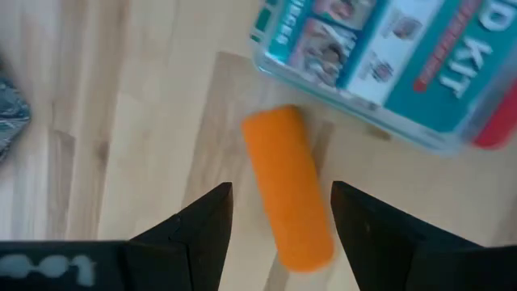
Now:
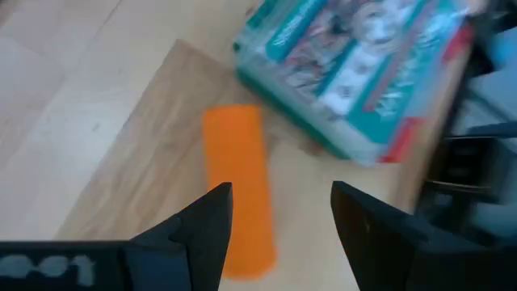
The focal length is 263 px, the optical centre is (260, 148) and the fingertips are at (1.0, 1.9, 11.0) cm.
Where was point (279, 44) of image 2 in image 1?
[283, 40]
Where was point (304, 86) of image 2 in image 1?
[322, 79]
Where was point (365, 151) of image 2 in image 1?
[432, 139]
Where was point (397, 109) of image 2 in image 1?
[480, 73]
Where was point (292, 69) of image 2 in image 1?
[302, 65]
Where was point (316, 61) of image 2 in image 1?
[334, 43]
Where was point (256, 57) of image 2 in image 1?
[267, 60]
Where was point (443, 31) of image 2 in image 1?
out of view
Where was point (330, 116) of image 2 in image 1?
[369, 105]
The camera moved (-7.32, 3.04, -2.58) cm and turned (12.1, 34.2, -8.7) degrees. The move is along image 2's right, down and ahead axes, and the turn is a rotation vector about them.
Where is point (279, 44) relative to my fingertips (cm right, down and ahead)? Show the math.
Same point in image 1: (283, 40)
Lens distortion: small
Without the rotation = (283, 40) rotated by (-12.1, -34.2, 8.7) degrees = (131, 85)
Shift in x = 131 − 279 = -148 px
Pixels from centre = 131 − 260 = -129 px
Depth = (focal length × move right − pixels from centre × move ahead) ÷ shift = (263 × (-7.32) − (-129) × (-2.58)) ÷ (-148) = (-1925.16 − 332.82) ÷ (-148) = -2257.98 ÷ (-148) = 15.3 cm
Right of the camera = (x − centre x) × depth ÷ focal length = (279 − 260) × 15.3 ÷ 263 = 1.1 cm
Down from the camera = (y − centre y) × depth ÷ focal length = (44 − 148) × 15.3 ÷ 263 = -6.1 cm
From the fingertips = (right, down, depth) − fingertips = (1.1, -6.1, 15.3) − (1.0, 1.9, 11.0) = (0.1, -8.0, 4.3) cm
Between the fingers? no
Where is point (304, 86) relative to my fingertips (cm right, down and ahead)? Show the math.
Same point in image 1: (322, 79)
Lens distortion: small
Without the rotation = (322, 79) rotated by (-12.1, -34.2, 8.7) degrees = (166, 134)
Shift in x = 166 − 304 = -138 px
Pixels from centre = 166 − 260 = -94 px
Depth = (focal length × move right − pixels from centre × move ahead) ÷ shift = (263 × (-7.32) − (-94) × (-2.58)) ÷ (-138) = (-1925.16 − 242.52) ÷ (-138) = -2167.68 ÷ (-138) = 15.7 cm
Right of the camera = (x − centre x) × depth ÷ focal length = (304 − 260) × 15.7 ÷ 263 = 2.6 cm
Down from the camera = (y − centre y) × depth ÷ focal length = (86 − 148) × 15.7 ÷ 263 = -3.7 cm
From the fingertips = (right, down, depth) − fingertips = (2.6, -3.7, 15.7) − (1.0, 1.9, 11.0) = (1.6, -5.6, 4.7) cm
Between the fingers? no
